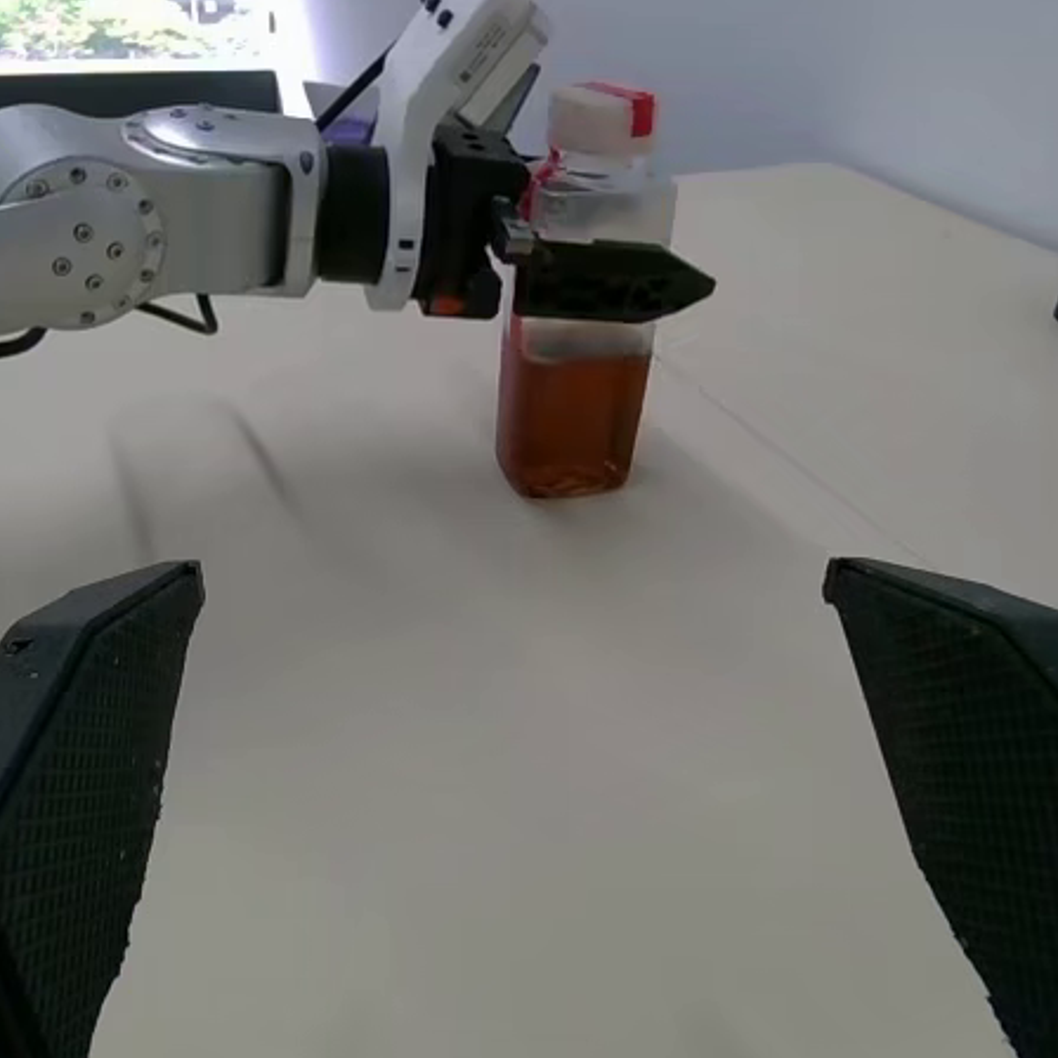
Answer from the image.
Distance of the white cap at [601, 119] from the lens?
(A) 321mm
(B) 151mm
A

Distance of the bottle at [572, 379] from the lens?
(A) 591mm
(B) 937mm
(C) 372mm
C

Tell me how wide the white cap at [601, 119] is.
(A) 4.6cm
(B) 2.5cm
B

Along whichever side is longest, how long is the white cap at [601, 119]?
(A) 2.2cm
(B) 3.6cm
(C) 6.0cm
B

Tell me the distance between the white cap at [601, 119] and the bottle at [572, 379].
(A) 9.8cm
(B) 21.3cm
A

